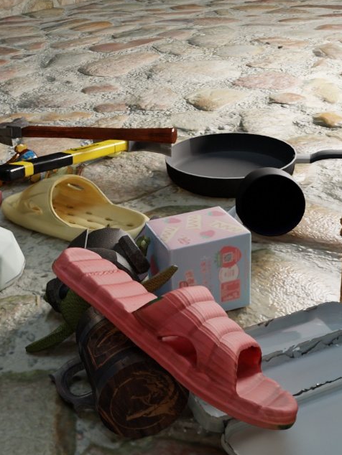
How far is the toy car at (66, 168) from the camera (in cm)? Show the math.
Opposite edges: (42, 174), (83, 170)
True size ≈ 6.8 cm
Size in the image = √((83 − 42)² + (174 − 170)²) = 41 px
Focal length ≈ 660 px
Distance from the camera = focal length × true size ÷ size in the image = 660 × 6.8 ÷ 41 = 109.5 cm
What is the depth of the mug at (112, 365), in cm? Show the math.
Opposite edges: (76, 328), (178, 417)
True size ≈ 12.4 cm
Size in the image = √((178 − 76)² + (417 − 328)²) = 135 px
Distance from the camera = focal length × true size ÷ size in the image = 660 × 12.4 ÷ 135 = 60.6 cm
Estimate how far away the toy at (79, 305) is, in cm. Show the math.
Opposite edges: (26, 350), (176, 267)
True size ≈ 18.7 cm
Size in the image = √((176 − 26)² + (350 − 267)²) = 171 px
Distance from the camera = focal length × true size ÷ size in the image = 660 × 18.7 ÷ 171 = 72.2 cm
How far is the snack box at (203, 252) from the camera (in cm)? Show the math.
Opposite edges: (146, 255), (251, 255)
True size ≈ 11.7 cm
Size in the image = 251 − 146 = 105 px
Distance from the camera = focal length × true size ÷ size in the image = 660 × 11.7 ÷ 105 = 73.5 cm
